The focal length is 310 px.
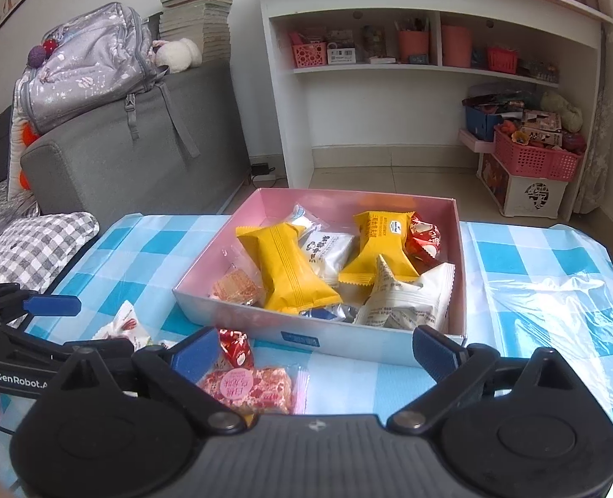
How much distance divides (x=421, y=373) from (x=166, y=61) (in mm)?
897

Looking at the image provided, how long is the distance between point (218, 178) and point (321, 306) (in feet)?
2.776

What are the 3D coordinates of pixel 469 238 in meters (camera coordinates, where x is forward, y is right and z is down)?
(0.341, 0.195, -0.013)

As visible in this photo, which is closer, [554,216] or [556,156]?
[556,156]

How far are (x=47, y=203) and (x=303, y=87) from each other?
93.2cm

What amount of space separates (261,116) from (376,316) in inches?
43.75

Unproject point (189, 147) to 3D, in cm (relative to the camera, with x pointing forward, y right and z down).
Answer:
(75.9, -30.9, -26.9)

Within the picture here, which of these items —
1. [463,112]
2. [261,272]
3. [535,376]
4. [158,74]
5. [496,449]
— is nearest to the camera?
[496,449]

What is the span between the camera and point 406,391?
211 mm

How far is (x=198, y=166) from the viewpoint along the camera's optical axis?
2.806 ft

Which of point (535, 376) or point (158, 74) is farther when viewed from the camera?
point (158, 74)

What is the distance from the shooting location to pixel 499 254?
1.024ft

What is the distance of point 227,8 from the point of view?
863 millimetres

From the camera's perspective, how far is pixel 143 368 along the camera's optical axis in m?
0.073

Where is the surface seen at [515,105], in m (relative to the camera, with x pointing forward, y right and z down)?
(0.799, 0.692, -0.485)

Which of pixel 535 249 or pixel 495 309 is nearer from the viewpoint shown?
pixel 495 309

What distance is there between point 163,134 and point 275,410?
0.707m

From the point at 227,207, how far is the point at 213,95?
394mm

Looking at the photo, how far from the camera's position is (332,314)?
0.799 ft

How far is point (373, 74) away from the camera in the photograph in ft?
3.384

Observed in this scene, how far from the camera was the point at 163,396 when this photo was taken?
6.6cm

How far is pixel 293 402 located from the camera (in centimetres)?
20.2

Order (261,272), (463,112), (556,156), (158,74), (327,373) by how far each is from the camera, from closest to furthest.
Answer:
(327,373) → (261,272) → (158,74) → (556,156) → (463,112)
